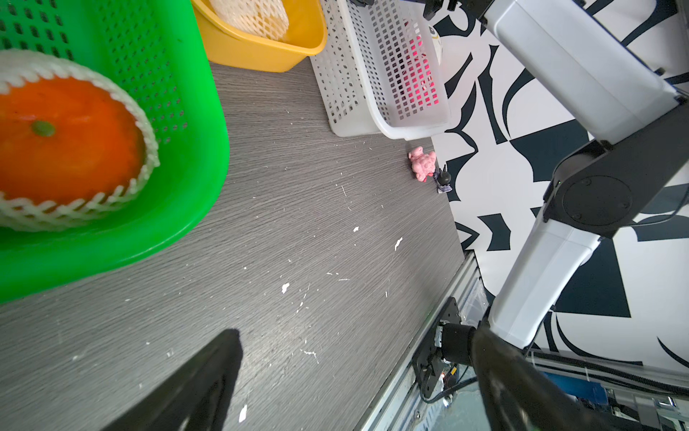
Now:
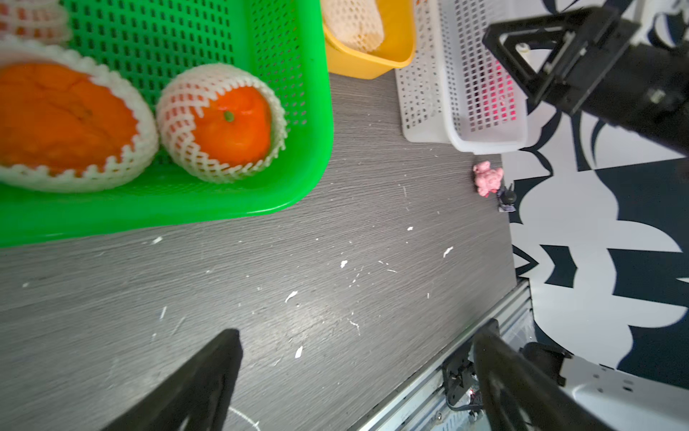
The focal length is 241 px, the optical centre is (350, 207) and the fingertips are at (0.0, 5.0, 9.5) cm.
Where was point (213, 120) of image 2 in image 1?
[8, 136]
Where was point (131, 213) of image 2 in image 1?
out of view
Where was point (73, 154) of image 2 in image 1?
out of view
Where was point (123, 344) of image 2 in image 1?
out of view
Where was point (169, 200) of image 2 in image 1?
out of view
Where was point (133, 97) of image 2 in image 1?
out of view
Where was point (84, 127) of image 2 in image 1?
out of view
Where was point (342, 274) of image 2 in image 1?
[285, 301]
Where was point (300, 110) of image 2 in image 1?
[176, 111]
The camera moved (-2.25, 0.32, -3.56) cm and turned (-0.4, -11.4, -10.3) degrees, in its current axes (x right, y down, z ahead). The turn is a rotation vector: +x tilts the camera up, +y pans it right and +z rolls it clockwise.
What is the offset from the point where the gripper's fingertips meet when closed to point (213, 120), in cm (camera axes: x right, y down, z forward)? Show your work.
Match in image 1: (8, 136)
Lens distortion: small
Corrected for the turn = (8, 136) rotated by (0.4, 11.4, 10.3) degrees = (134, 105)
Parallax in x = 134 - 213 = -79 px
Pixels from centre = 134 - 350 = -216 px
Depth = (focal length · move right - pixels from centre · move ahead) / parallax = (241 · (-2.25) - (-216) · (-3.56)) / (-79) = (-542.25 - 768.96) / (-79) = -1311.21 / (-79) = 16.6 cm
Right of the camera ≈ -9.5 cm
Down from the camera ≈ -5.6 cm
From the fingertips = (right, down, depth) - fingertips = (-9.5, -5.6, 16.6) - (0.0, 5.0, 9.5) = (-9.5, -10.6, 7.1) cm
Between the fingers? no
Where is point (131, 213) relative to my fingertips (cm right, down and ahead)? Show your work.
Match in image 1: out of view, so can't triangulate
Estimated depth ≈ 12.1 cm
Right of the camera = (x - centre x) · depth / focal length = (131 - 350) · 12.1 / 241 = -11.0 cm
Down from the camera = (y - centre y) · depth / focal length = (213 - 207) · 12.1 / 241 = 0.3 cm
From the fingertips = (right, down, depth) - fingertips = (-11.0, 0.3, 12.1) - (0.0, 5.0, 9.5) = (-11.0, -4.7, 2.6) cm
Between the fingers? no
